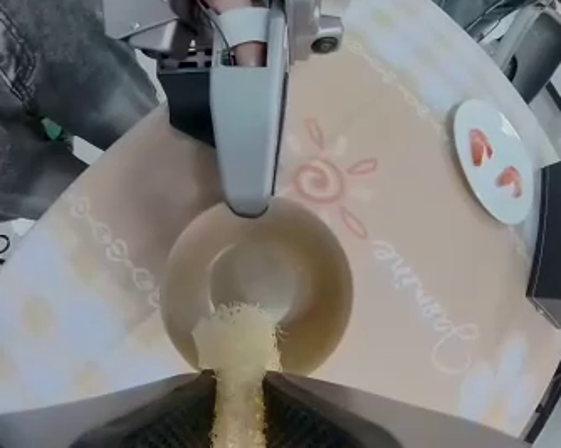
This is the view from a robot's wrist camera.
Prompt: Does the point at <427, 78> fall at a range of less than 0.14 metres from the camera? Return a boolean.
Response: False

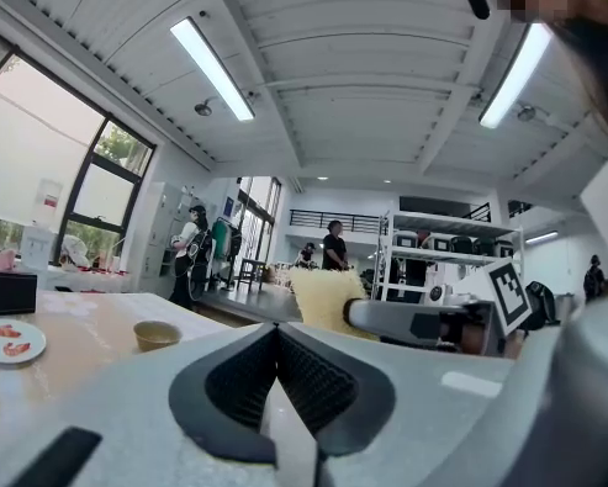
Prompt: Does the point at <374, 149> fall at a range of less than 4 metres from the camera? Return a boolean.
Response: True

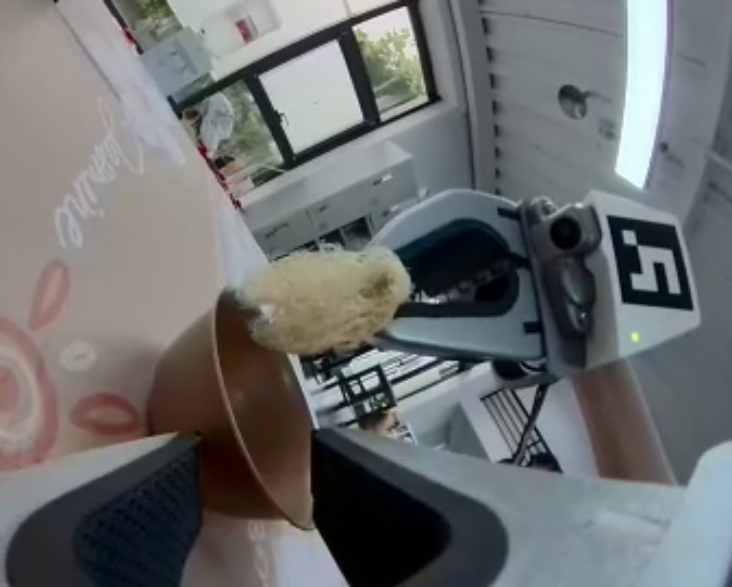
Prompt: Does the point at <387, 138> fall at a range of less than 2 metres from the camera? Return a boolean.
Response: False

